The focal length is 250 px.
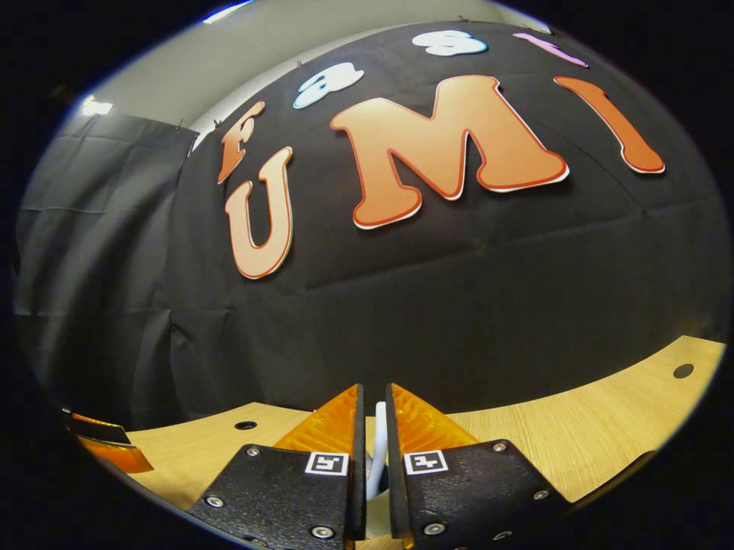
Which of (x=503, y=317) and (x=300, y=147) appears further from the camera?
(x=300, y=147)

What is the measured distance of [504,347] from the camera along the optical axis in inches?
11.75

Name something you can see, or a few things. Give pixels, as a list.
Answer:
- thin white toothbrush handle (378, 443)

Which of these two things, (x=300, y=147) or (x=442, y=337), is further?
(x=300, y=147)

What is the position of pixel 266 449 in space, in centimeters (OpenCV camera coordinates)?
(-3.6, 7.0, 6.0)

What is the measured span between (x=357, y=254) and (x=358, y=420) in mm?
317

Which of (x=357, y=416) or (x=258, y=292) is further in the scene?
(x=258, y=292)

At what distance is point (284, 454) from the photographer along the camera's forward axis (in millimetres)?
59

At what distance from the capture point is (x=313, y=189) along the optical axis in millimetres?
430

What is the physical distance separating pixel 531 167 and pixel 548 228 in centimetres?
10.3

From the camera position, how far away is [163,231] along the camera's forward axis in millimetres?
608

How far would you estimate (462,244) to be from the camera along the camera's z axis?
0.319m

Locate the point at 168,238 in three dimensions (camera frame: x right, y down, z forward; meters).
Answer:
(-0.675, -0.146, 0.619)

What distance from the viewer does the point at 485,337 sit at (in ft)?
1.018

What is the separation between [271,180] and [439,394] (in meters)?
0.595

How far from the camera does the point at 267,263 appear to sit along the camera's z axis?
493mm

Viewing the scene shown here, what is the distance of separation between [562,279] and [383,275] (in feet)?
0.886

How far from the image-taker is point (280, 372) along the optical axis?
49.8 cm
